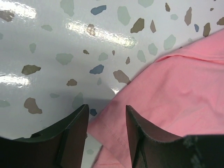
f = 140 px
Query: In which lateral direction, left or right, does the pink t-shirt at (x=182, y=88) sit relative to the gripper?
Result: Right.
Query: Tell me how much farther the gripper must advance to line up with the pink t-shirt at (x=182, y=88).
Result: 4.0 cm.
